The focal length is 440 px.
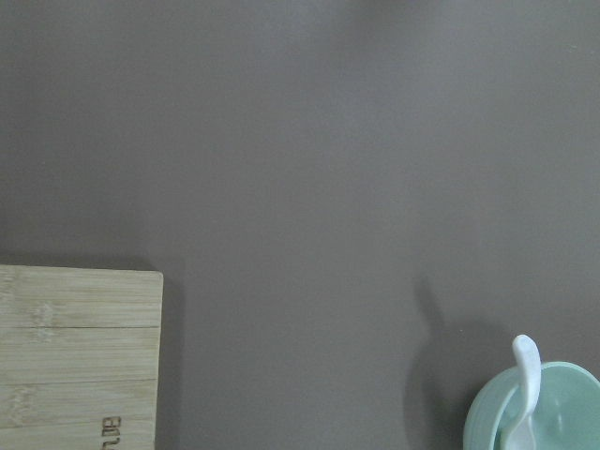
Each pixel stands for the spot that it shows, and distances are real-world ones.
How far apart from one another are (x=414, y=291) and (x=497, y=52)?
247 mm

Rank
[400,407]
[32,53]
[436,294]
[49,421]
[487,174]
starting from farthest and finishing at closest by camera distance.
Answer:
[487,174]
[436,294]
[400,407]
[32,53]
[49,421]

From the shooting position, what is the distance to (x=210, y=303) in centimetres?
29.5

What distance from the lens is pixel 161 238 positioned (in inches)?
11.39

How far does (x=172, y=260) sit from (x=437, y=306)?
212mm

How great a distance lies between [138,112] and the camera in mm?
294

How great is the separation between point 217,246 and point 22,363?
0.431ft

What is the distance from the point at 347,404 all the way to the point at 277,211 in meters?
0.151

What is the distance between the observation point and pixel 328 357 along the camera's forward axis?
31.9 centimetres

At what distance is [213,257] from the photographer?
0.983 ft

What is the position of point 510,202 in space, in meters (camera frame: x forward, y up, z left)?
(0.396, 0.023, -0.191)

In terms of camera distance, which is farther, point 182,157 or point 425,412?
point 425,412

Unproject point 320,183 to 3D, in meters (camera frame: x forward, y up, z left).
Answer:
(0.334, 0.034, -0.015)

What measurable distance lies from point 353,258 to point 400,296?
0.165ft

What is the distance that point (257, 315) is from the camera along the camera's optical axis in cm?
30.5

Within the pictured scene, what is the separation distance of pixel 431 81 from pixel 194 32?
0.203 metres

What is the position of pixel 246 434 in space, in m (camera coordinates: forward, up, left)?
(0.293, -0.139, 0.037)

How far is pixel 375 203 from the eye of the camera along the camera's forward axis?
13.69 inches

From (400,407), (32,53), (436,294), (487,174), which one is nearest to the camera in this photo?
(32,53)

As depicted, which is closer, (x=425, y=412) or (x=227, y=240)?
(x=227, y=240)

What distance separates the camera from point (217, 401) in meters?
0.290

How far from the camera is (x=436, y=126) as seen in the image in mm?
377

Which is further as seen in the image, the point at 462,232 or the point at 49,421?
the point at 462,232
